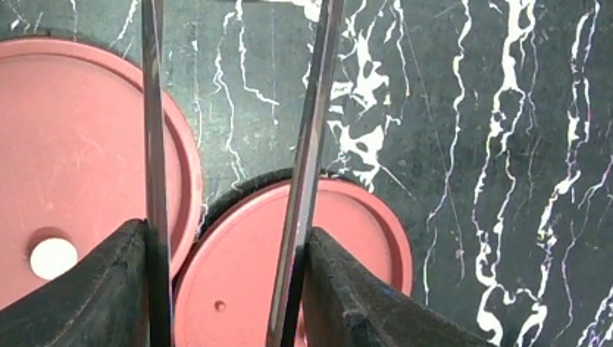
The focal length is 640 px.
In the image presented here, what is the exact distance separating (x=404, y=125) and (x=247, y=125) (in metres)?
0.096

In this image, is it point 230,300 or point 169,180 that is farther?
point 230,300

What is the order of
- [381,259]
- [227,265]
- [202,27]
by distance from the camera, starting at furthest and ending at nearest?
1. [381,259]
2. [227,265]
3. [202,27]

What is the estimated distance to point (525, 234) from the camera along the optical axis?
17.38 inches

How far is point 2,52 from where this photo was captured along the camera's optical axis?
24.4cm

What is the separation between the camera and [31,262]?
0.276m

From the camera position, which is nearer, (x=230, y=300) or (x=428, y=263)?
(x=230, y=300)

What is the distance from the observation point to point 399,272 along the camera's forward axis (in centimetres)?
38.7

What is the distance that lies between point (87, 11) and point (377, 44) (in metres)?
0.151

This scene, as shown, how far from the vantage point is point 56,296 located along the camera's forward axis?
9.6 centimetres

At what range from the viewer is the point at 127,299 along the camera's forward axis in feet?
0.358

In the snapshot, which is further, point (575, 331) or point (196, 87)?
point (575, 331)

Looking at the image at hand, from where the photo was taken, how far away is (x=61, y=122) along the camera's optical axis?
272 millimetres

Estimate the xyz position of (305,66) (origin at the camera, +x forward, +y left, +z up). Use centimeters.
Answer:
(32.4, 0.2, 5.4)

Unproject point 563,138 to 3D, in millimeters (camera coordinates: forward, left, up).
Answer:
(429, -164, 22)

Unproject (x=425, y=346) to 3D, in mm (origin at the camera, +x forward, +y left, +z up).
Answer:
(82, -15, -22)

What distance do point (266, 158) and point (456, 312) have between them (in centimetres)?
18.7

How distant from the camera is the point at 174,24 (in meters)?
0.286

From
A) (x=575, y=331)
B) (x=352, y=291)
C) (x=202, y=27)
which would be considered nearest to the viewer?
(x=352, y=291)

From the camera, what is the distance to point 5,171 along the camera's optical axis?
0.267 m

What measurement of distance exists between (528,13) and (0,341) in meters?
0.366

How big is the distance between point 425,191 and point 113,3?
0.212 m
